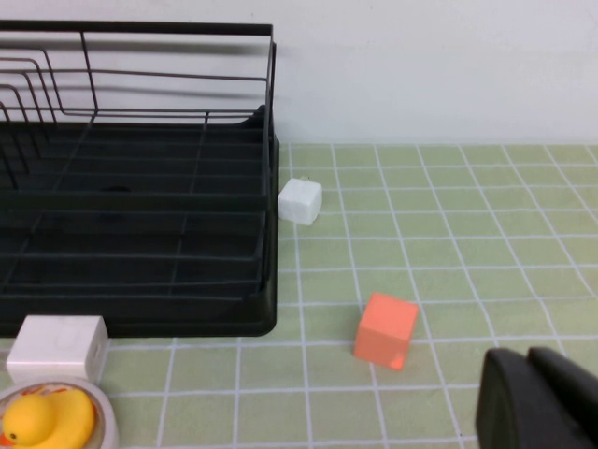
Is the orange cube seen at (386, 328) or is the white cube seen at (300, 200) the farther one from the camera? The white cube.
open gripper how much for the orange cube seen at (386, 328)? Around 3.5 cm.
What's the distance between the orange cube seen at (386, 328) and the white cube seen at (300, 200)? Around 17.1 cm.
